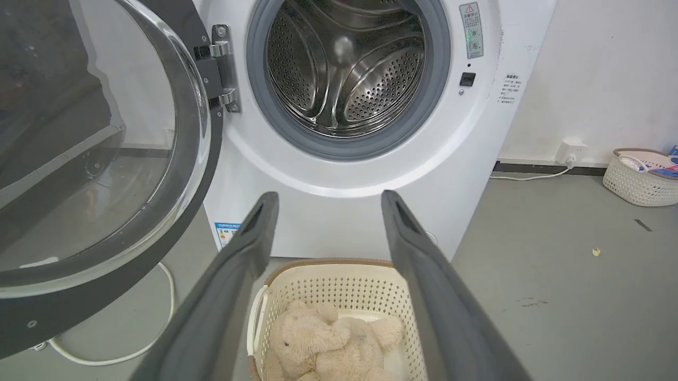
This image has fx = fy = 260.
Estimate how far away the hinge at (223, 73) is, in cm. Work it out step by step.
Physical span ~ 13.9 cm
Endpoints: (217, 24), (229, 111)
Span in the image = sqrt((229 - 217)**2 + (111 - 24)**2) = 88 px
Distance from the camera = focal length * physical span / span in the image = 260 * 13.9 / 88 = 41.1 cm
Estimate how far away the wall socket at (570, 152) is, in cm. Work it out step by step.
Physical span ~ 10.6 cm
Endpoints: (565, 164), (576, 140)
Span in the image = sqrt((576 - 565)**2 + (164 - 140)**2) = 26 px
Distance from the camera = focal length * physical span / span in the image = 260 * 10.6 / 26 = 106.0 cm
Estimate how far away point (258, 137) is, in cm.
50.5
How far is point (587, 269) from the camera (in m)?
0.697
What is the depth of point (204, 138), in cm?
31.3
